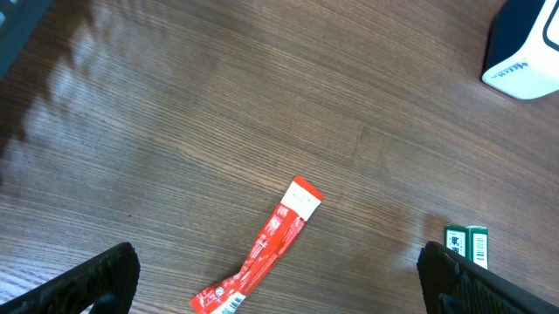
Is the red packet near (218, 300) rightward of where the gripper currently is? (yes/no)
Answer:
no
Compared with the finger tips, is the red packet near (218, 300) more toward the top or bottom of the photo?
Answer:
bottom
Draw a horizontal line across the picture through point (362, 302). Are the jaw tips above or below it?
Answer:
above
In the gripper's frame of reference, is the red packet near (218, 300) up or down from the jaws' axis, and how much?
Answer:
0.140 m down
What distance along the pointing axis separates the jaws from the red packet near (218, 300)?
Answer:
0.090 m
